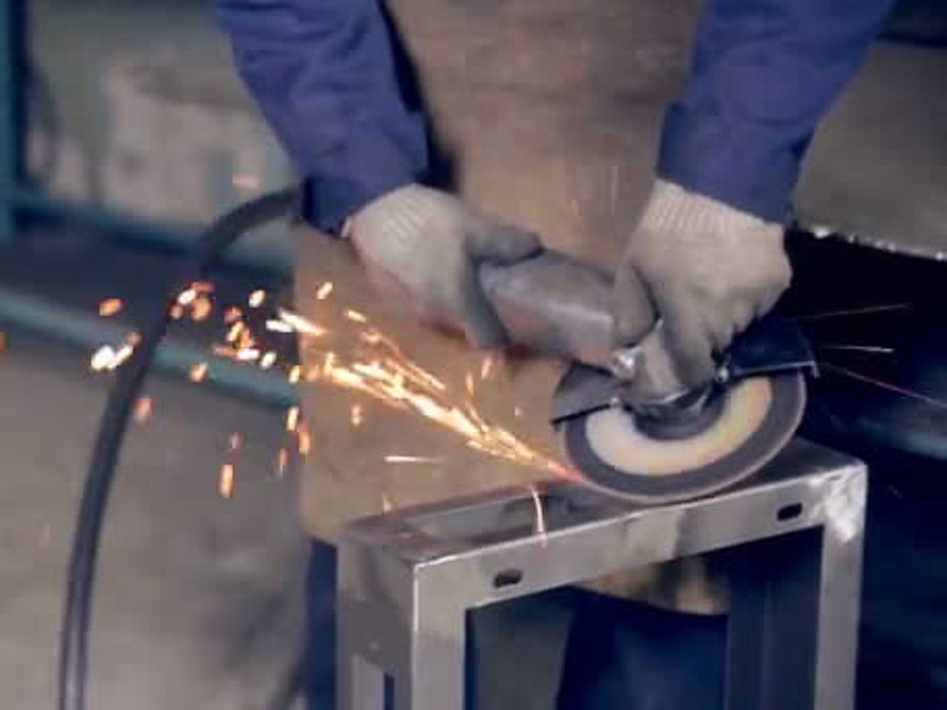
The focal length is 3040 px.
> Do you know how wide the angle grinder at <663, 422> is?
0.16 m
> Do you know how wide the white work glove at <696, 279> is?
0.10 m
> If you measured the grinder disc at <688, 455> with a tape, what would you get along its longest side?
0.15 m
